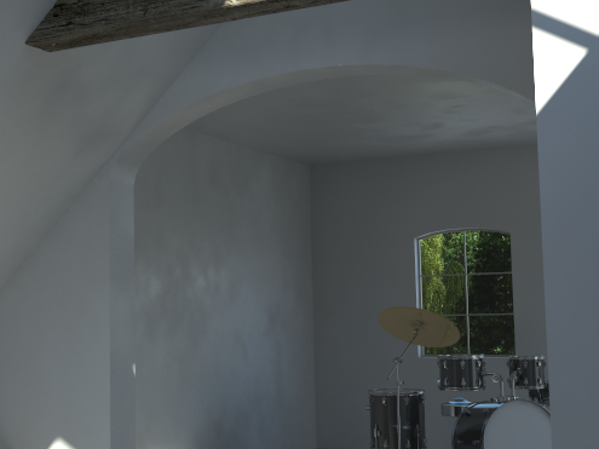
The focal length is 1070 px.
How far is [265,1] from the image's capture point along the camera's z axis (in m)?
4.46

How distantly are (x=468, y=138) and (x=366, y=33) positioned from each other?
4.54 metres

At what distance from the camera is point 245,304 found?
9.87 metres

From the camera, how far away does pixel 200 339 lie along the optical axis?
29.8 ft

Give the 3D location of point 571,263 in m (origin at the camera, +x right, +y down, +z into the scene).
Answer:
(0.95, 0.14, 3.83)

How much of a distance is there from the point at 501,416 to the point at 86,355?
10.8 ft

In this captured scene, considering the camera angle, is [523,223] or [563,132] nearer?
[563,132]

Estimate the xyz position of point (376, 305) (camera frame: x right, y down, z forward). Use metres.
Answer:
(0.78, 0.82, 10.96)

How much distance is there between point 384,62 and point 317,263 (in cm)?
585

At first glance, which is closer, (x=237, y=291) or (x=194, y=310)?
(x=194, y=310)

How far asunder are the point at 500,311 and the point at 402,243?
1166 millimetres

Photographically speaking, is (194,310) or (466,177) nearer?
(194,310)

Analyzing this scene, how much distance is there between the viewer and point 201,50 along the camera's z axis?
6024mm

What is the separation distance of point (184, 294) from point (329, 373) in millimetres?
2725

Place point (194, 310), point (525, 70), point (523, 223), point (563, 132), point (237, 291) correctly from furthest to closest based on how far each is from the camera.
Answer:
point (523, 223)
point (237, 291)
point (194, 310)
point (525, 70)
point (563, 132)

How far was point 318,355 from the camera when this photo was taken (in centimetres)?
1118

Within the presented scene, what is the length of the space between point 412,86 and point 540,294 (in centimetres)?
336

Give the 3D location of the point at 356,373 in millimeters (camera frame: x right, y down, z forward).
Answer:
(573, 1514, 10998)

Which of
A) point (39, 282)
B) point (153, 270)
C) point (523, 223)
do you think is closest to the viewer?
point (39, 282)

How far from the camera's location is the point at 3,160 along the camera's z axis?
5.53 meters

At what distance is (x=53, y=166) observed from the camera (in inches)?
232

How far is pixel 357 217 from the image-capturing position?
11125mm

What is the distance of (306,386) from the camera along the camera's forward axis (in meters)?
11.0
